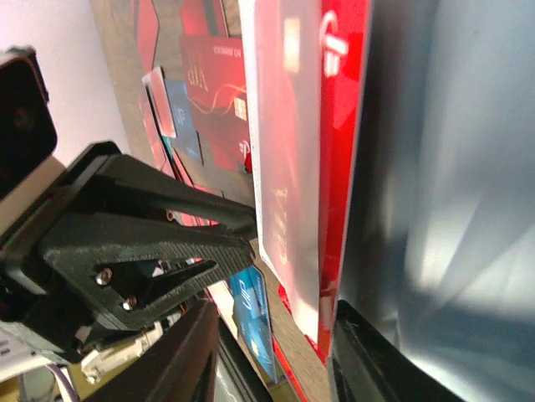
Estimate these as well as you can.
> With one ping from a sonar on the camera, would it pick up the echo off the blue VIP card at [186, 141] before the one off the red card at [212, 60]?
no
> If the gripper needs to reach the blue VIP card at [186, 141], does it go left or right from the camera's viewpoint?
left
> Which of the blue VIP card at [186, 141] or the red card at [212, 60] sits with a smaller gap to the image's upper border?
the red card
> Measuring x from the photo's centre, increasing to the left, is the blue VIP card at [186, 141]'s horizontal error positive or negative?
positive
